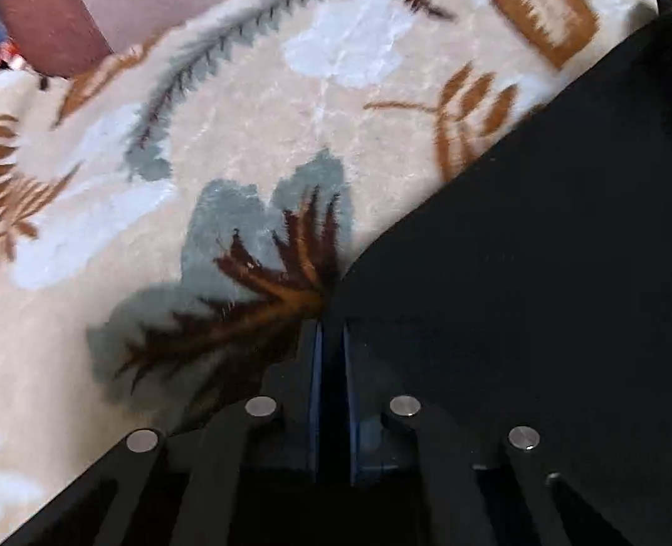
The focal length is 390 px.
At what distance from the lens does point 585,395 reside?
0.349 feet

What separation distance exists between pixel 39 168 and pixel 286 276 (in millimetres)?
203

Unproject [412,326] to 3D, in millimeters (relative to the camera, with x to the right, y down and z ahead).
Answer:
(26, 18, 127)

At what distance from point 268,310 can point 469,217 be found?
88 mm

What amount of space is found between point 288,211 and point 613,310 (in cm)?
14.2

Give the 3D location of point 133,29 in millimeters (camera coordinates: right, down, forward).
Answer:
(-187, -218, 265)

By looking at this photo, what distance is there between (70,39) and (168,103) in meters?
0.183

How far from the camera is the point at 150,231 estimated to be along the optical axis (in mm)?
171

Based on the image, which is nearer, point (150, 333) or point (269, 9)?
point (150, 333)

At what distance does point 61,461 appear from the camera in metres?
0.127

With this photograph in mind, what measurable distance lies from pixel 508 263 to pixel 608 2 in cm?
33.5

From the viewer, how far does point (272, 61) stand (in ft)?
0.692

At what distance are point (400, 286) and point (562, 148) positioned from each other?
4.16 inches

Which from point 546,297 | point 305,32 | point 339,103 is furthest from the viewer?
point 305,32

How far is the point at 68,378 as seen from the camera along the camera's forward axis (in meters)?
0.144

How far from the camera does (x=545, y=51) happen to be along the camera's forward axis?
0.205 metres

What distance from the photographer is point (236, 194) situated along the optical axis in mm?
175

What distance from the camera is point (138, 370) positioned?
5.71 inches

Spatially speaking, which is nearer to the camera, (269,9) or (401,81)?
(401,81)

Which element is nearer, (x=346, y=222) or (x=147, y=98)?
(x=346, y=222)

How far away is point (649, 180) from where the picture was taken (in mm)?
134

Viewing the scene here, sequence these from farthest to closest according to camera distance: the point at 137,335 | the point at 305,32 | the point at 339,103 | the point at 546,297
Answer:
the point at 305,32 → the point at 339,103 → the point at 137,335 → the point at 546,297

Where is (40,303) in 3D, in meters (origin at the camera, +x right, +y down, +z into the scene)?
(-0.156, 0.021, 0.161)
